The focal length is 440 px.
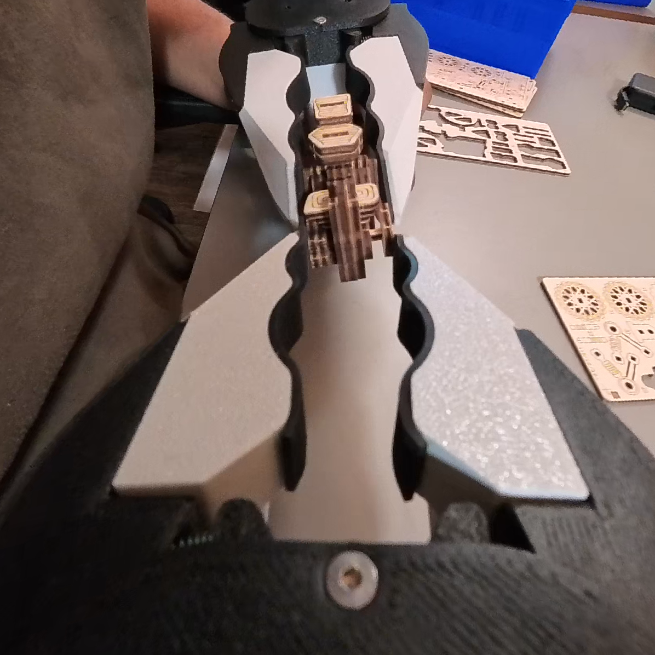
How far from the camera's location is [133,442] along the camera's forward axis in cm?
7.4

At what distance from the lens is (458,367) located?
8.4 centimetres

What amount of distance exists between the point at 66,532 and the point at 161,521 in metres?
0.012

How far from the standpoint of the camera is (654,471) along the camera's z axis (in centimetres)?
6.6

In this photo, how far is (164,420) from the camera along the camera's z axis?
0.077 metres

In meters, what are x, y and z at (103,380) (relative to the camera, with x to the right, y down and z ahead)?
(-0.091, 0.019, 0.190)

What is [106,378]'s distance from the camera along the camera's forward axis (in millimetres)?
191

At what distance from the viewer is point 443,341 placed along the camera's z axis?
0.089 metres

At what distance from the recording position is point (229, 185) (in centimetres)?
32.0

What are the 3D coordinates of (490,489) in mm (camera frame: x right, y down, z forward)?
(24, 23, 65)

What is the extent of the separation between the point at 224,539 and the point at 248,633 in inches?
0.51

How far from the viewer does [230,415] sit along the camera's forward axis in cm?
7.7

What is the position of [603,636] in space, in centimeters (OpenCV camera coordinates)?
(2.9, 3.1, 4.8)

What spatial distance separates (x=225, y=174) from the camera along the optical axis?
0.327 m
